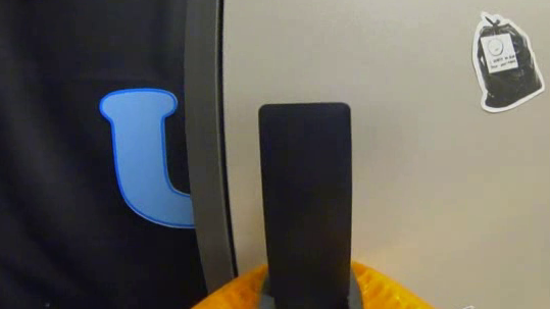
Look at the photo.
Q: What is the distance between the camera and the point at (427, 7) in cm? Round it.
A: 12
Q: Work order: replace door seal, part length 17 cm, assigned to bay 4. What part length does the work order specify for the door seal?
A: The work order specifies a part length of 17 cm.
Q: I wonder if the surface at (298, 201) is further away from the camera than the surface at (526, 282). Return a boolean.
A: false
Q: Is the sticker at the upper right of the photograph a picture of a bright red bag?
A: No, the bag pictured is black.
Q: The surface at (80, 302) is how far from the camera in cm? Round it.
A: 68
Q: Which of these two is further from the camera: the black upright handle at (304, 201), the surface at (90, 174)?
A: surface at (90, 174)
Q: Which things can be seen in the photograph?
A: The photograph shows a black upright bar, a pale surface with a sticker, a blue letter-like shape on a dark background, and something orange at the bottom edge.
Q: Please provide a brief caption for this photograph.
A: Wrist camera view of a pale, stickered surface
